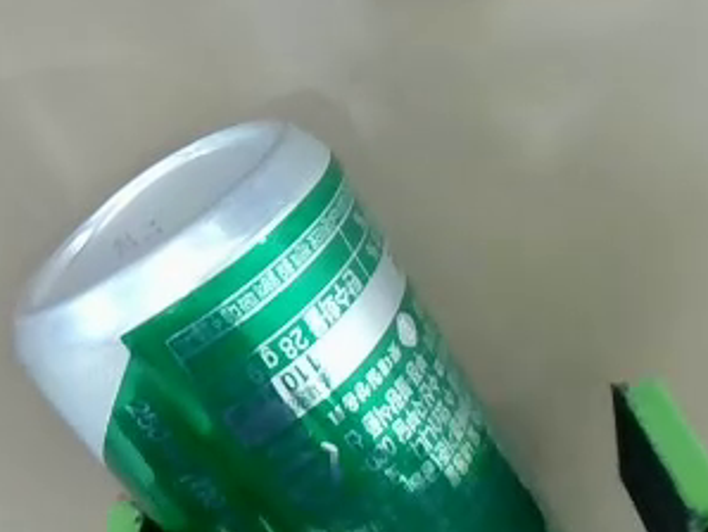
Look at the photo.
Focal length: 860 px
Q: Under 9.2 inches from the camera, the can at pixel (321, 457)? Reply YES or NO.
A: YES
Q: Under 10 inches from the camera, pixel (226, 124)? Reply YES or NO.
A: YES
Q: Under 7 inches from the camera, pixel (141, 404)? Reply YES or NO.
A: YES
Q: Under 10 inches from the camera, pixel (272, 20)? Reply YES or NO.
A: YES
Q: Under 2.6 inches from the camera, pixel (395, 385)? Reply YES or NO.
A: NO
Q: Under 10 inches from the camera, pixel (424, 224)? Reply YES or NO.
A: YES
